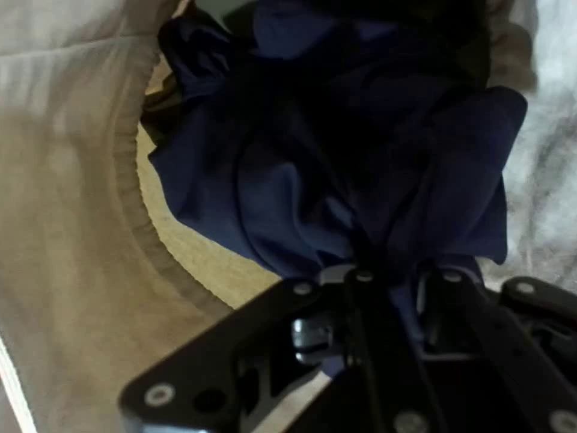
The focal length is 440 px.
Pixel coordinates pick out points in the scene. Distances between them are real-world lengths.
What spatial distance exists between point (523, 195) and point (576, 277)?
5.2 cm

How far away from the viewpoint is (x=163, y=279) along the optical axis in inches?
16.46

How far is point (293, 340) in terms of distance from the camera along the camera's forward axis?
11.8 cm

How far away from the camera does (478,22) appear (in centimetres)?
30.4

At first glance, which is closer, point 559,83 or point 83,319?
point 559,83

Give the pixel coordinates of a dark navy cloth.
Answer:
(333, 162)

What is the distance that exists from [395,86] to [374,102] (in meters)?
0.010

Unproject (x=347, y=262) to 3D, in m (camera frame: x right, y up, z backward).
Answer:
(0.021, -0.016, -0.156)

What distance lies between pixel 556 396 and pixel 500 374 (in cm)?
1.0

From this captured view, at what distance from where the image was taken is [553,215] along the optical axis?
21.6cm

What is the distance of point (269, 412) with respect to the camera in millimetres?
108

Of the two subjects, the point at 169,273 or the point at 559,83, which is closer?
the point at 559,83

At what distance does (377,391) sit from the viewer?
0.075m

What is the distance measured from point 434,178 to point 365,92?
0.184ft

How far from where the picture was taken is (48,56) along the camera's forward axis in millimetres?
206

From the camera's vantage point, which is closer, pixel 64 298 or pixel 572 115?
pixel 572 115

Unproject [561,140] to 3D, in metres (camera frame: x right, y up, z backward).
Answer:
(0.133, 0.037, -0.211)

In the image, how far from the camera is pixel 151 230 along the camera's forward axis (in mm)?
425
